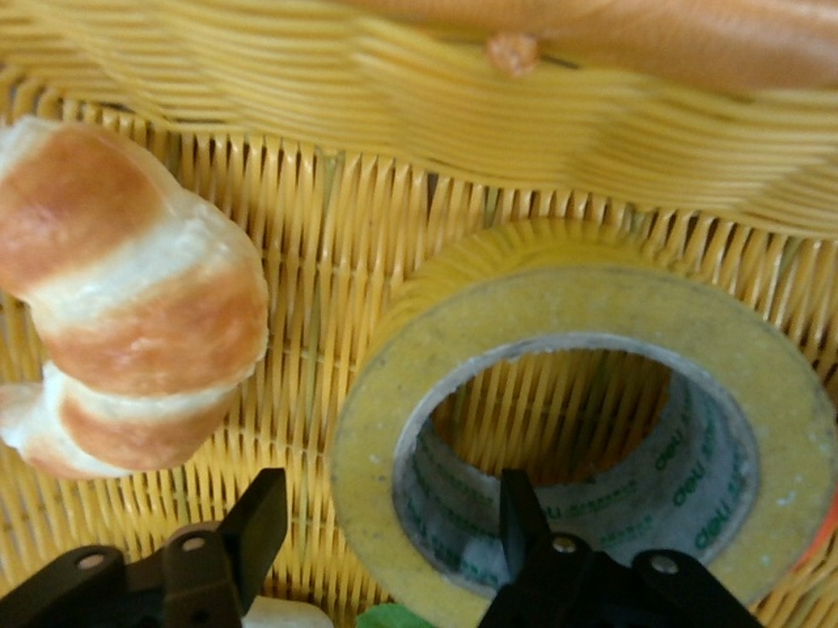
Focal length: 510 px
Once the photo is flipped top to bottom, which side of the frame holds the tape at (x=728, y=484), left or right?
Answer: right
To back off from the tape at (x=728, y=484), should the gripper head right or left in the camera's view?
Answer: left
